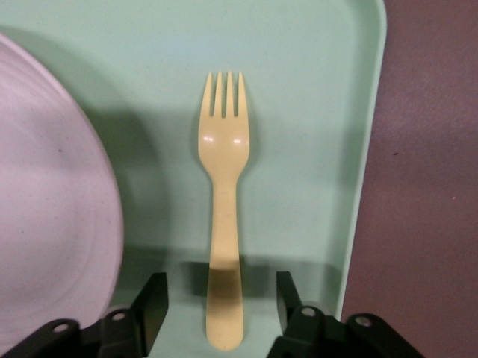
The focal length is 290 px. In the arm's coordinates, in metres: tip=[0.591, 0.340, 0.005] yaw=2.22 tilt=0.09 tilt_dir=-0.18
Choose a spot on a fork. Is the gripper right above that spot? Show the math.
Fork: at (222, 138)
Spot straight below the gripper: (221, 285)
Gap right in the picture ≈ 0.004 m
Gap up in the picture ≈ 0.083 m
Picture right, in the arm's axes = (cos(yaw), sin(yaw)) = (cos(2.22), sin(2.22)) = (-0.605, 0.797)
Picture up, in the arm's axes = (-sin(yaw), cos(yaw)) = (-0.797, -0.605)
Move = gap right × picture right + gap up × picture up = 0.004 × (-0.605, 0.797) + 0.083 × (-0.797, -0.605) = (-0.069, -0.047) m
Target = tip + move = (0.591, 0.340) + (-0.069, -0.047) = (0.522, 0.293) m
Length of the move = √((-0.069)² + (-0.047)²) = 0.083 m
Lined up (within 0.02 m)? 0.083 ≥ 0.02, so no
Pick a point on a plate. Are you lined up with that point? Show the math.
Plate: at (62, 220)
Spot straight below the gripper: (221, 285)
Gap right in the picture ≈ -0.087 m
Gap up in the picture ≈ 0.039 m
Picture right, in the arm's axes = (cos(yaw), sin(yaw)) = (cos(2.22), sin(2.22)) = (-0.605, 0.797)
Picture up, in the arm's axes = (-sin(yaw), cos(yaw)) = (-0.797, -0.605)
Move = gap right × picture right + gap up × picture up = -0.087 × (-0.605, 0.797) + 0.039 × (-0.797, -0.605) = (0.022, -0.093) m
Target = tip + move = (0.591, 0.340) + (0.022, -0.093) = (0.613, 0.247) m
Length of the move = √(0.022² + (-0.093)²) = 0.096 m
Lined up (within 0.02 m)? 0.096 ≥ 0.02, so no
